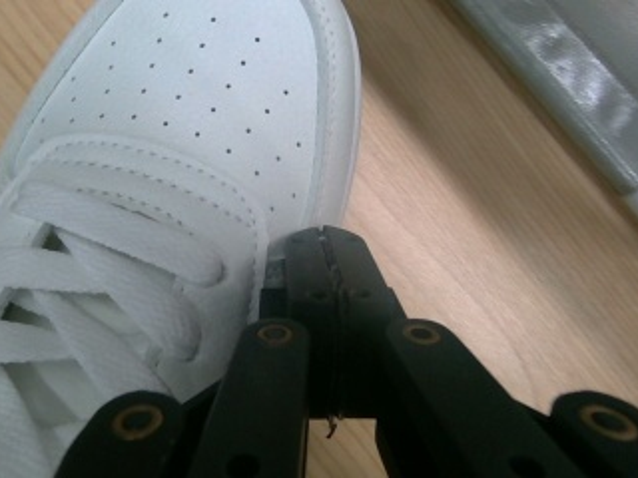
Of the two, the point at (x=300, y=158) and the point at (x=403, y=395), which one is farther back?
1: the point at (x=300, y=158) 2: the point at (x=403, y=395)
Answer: 1
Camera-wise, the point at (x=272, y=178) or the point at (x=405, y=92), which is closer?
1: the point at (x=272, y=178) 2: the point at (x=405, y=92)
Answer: 1
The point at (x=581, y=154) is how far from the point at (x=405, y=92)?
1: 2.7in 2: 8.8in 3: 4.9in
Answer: 1
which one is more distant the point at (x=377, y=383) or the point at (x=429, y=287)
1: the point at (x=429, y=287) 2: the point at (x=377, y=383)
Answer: 1
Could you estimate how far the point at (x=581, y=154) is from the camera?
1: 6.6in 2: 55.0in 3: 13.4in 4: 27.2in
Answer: 1
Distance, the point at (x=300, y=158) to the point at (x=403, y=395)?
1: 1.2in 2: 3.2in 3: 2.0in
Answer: 2
